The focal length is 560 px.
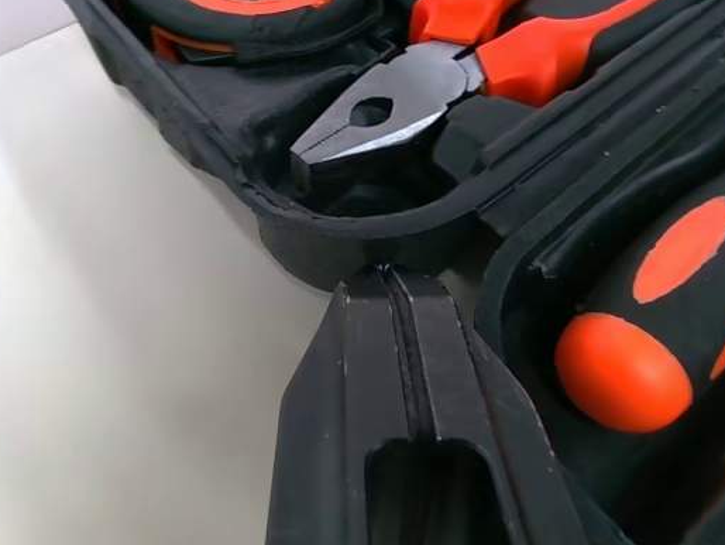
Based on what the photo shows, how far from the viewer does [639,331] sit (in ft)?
0.274

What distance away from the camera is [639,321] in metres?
0.085

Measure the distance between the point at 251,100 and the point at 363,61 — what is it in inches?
1.10

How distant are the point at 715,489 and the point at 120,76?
14.5cm

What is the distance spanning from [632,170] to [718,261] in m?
0.021

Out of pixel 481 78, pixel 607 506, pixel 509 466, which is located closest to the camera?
pixel 509 466

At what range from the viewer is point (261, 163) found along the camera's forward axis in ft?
0.353

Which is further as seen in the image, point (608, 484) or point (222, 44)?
point (222, 44)

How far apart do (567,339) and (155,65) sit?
0.101 metres

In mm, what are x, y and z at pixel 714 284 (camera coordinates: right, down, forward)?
(56, 2, 91)

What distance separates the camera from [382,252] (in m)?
0.096

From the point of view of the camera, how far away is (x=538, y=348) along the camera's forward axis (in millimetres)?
96

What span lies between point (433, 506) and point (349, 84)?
8.8cm

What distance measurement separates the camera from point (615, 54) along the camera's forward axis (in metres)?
0.119

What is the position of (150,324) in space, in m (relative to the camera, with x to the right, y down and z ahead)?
(-0.049, 0.012, 0.127)

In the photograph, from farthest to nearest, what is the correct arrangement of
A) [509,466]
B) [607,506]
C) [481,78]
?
1. [481,78]
2. [607,506]
3. [509,466]

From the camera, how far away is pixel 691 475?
0.087 metres

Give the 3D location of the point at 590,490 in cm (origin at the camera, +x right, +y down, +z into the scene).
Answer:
(3.5, 3.4, 8.7)

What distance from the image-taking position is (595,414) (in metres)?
0.085

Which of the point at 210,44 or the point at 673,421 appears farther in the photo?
the point at 210,44

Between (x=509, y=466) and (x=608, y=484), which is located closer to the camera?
(x=509, y=466)

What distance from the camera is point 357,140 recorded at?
0.346 feet
